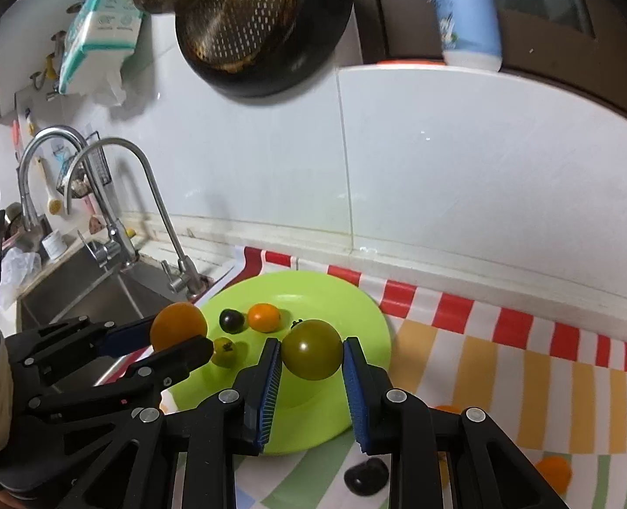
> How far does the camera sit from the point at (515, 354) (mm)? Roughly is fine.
200 mm.
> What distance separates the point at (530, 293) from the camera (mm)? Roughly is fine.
Estimated at 210 mm.
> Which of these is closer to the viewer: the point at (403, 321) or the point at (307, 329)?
That would be the point at (307, 329).
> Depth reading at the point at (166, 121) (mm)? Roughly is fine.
Roughly 350 mm from the viewpoint.
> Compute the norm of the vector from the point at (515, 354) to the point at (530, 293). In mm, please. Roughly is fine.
About 65 mm, straight-line.
